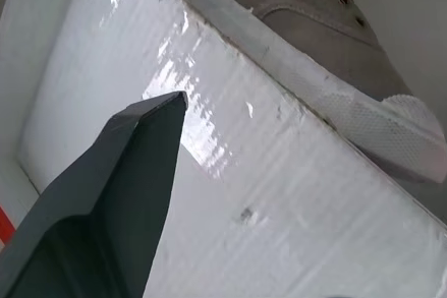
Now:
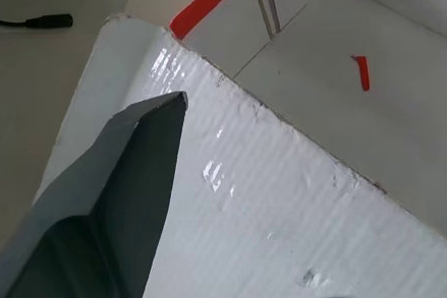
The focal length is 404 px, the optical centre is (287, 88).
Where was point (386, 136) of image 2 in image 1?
hidden
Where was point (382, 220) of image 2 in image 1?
[327, 158]
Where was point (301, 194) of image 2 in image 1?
[243, 125]
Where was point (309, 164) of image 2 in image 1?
[253, 91]
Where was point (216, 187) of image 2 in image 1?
hidden
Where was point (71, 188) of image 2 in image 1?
on the gripper
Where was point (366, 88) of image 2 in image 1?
hidden
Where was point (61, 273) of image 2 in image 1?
on the gripper
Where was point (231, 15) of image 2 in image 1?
out of view
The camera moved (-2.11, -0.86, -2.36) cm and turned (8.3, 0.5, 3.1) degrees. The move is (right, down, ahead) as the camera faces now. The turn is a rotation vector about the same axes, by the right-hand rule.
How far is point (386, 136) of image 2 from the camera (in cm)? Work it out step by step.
Same point in image 1: hidden, so can't triangulate
Estimated depth ≈ 24.8 cm
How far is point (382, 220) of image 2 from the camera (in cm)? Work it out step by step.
Same point in image 1: (327, 158)
Lens distortion: small
Without the rotation = (327, 158) rotated by (-8.3, -0.5, -3.1) degrees = (330, 218)
Parallax in x = 330 − 382 = -52 px
Pixels from centre = 330 − 287 = 43 px
Depth = (focal length × move right − pixels from centre × move ahead) ÷ parallax = (404 × (-2.11) − 43 × (-2.36)) ÷ (-52) = (-852.44 − (-101.48)) ÷ (-52) = -750.96 ÷ (-52) = 14.4 cm
